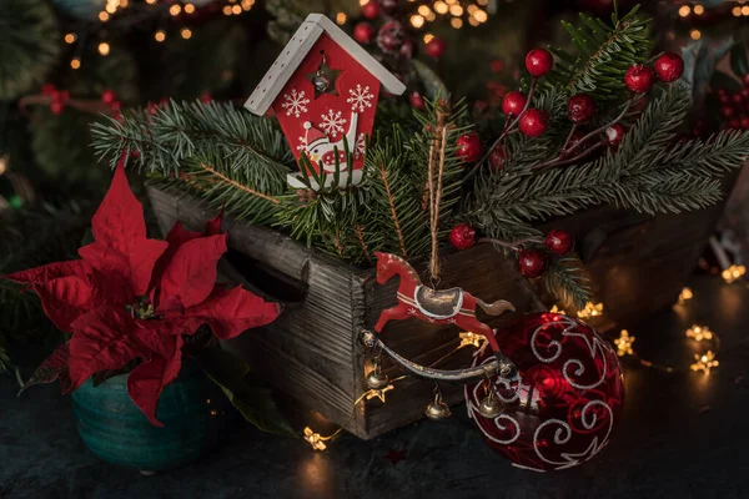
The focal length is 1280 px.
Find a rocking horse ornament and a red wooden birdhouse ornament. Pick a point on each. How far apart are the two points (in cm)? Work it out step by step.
Rocking horse ornament: pixel (440, 310), depth ≈ 66.2 cm
Red wooden birdhouse ornament: pixel (323, 101), depth ≈ 69.9 cm
Gap in the image plane ≈ 12.8 cm
Depth gap = 69.9 − 66.2 = 3.7 cm
Distance = √(gap in the image plane² + depth gap²) = √(12.8² + 3.7²) = 13.3 cm
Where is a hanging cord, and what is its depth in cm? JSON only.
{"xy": [437, 188], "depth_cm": 65.9}
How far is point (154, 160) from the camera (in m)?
0.746
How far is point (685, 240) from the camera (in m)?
0.849
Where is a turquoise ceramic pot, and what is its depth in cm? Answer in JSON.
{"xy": [136, 431], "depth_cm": 68.9}
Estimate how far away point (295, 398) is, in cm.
77.3
